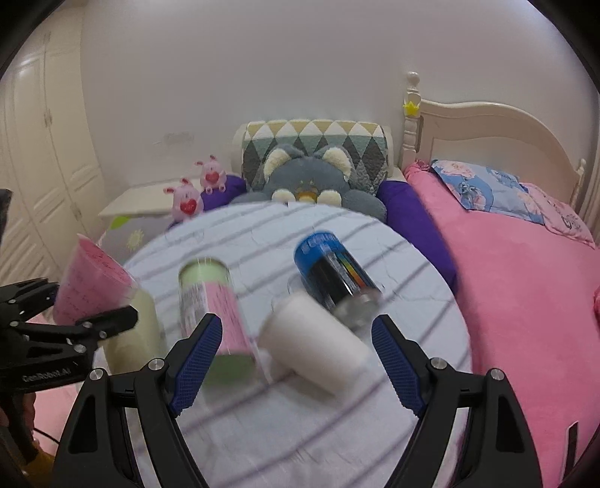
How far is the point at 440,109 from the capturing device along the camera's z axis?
2.592 ft

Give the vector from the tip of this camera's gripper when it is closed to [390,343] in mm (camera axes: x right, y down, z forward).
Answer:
(40, 1, -39)

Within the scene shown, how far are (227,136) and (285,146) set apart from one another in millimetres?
445

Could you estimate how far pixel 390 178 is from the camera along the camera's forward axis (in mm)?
919

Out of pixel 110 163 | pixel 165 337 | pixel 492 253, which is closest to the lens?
pixel 165 337

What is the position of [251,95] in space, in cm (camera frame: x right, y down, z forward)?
(-22.8, -81.7, 95.3)

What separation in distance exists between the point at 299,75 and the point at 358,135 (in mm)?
420

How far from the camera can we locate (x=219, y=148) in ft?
3.844

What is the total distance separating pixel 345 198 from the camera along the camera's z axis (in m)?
0.846

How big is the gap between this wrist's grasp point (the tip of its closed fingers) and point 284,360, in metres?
0.086

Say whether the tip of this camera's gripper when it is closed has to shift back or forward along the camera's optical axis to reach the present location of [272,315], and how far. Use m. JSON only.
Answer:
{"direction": "forward", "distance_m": 0.061}

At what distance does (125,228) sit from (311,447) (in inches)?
50.23

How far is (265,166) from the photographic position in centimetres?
91.9

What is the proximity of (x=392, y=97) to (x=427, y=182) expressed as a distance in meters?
0.456

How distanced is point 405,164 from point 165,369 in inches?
48.46

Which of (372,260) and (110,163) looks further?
(110,163)

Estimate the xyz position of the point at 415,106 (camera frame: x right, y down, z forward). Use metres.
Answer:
(0.549, -0.691, 0.794)

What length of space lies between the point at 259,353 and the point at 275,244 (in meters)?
0.186

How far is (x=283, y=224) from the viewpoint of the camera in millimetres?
412

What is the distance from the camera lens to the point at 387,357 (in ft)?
0.300

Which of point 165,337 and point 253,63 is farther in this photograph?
point 253,63

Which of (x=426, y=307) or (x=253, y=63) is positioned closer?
(x=426, y=307)

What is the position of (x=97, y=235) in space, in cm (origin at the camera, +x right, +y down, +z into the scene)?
(-155.2, -17.1, 131.2)

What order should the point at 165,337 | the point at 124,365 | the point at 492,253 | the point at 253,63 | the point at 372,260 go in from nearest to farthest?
the point at 124,365
the point at 165,337
the point at 372,260
the point at 492,253
the point at 253,63

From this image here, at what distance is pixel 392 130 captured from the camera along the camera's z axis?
0.968 m

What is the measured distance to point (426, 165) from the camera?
0.987 meters

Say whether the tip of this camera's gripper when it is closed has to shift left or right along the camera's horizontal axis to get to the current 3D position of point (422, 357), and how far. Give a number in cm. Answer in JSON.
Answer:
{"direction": "right", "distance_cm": 4.8}
